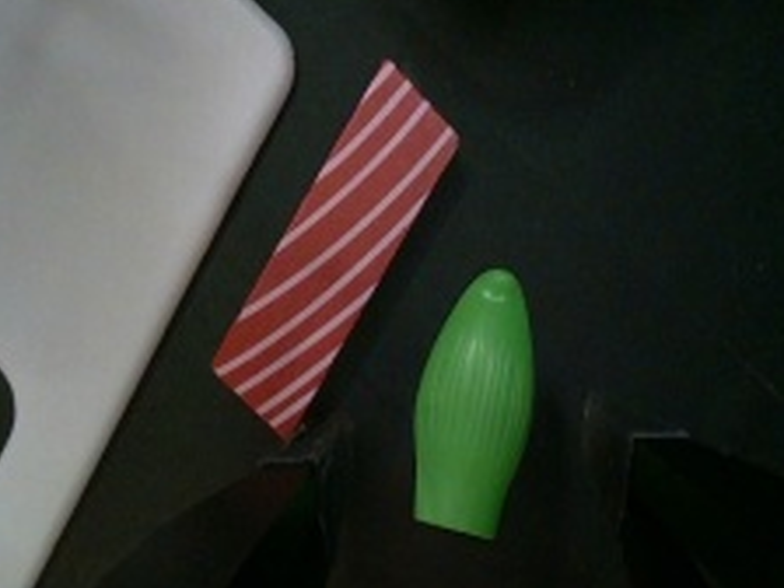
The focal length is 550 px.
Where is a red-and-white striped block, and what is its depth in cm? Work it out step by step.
Location: (344, 246)
Edge pixels: (292, 225), (380, 275)
Apparent size = sqrt((380 - 292)^2 + (275 - 225)^2) = 101 px
True size: about 2.6 cm
Distance = focal length * true size / apparent size = 550 * 2.6 / 101 = 14.2 cm
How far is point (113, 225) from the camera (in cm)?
14.5
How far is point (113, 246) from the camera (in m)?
0.14
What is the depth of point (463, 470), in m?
0.15
